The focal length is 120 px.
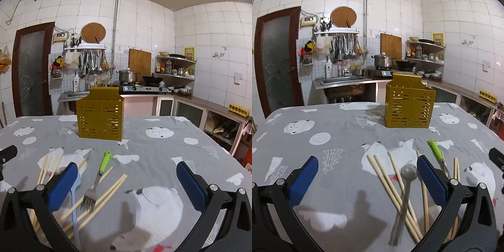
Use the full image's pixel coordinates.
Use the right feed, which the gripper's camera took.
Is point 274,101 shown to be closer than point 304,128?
No

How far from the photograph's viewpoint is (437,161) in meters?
0.256

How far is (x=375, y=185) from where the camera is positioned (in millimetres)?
202

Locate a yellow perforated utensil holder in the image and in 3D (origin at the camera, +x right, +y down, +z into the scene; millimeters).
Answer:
(410, 108), at (98, -52, 357)

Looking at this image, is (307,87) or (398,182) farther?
(307,87)

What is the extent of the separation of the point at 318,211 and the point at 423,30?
2.894m

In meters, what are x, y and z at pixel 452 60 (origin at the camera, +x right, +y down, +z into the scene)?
(1.351, -1.127, 1.587)

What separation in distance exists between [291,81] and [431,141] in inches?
64.41

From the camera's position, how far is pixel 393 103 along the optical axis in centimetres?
34.7

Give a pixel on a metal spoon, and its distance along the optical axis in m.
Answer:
(406,186), 0.195 m

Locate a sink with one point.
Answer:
[343,80]

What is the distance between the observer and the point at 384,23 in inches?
55.11

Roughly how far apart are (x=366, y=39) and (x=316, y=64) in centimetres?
80.7

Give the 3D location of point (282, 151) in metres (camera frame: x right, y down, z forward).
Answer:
(-0.248, 0.071, 0.236)

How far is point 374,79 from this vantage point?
4.056ft

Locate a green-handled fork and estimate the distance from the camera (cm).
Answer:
(437, 150), 27.8 cm

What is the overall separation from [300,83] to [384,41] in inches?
54.84

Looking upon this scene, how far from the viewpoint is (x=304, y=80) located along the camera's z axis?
1.256 metres

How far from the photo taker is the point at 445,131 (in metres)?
0.371

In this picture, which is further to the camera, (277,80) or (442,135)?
(277,80)

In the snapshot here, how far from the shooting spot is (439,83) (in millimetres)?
1463
